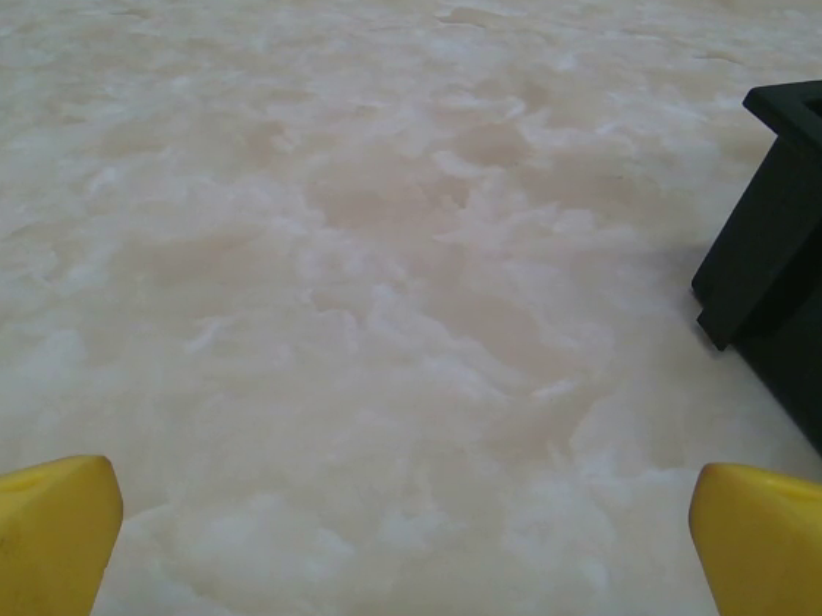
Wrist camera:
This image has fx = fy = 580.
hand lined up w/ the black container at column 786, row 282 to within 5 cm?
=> No.
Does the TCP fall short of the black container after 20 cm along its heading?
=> No.
